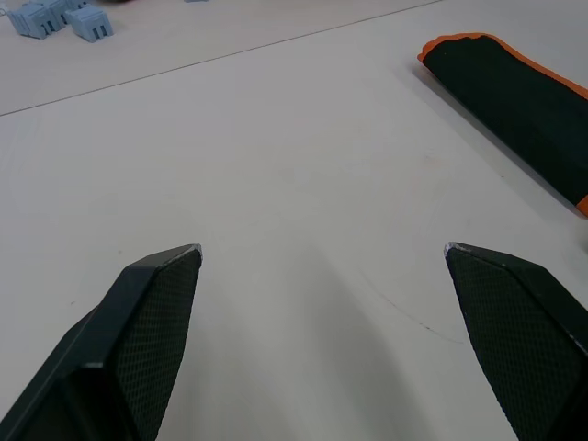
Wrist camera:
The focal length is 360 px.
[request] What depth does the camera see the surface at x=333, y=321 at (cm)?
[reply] I'd say 14.1 cm.
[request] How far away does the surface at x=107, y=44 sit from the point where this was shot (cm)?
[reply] 31.3 cm or so.
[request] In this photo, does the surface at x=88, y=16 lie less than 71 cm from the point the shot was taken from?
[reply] Yes
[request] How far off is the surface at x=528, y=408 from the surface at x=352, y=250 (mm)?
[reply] Close to 100 mm.
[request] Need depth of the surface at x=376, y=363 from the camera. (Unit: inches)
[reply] Maybe 5.1 in.
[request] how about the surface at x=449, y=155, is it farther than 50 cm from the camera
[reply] No
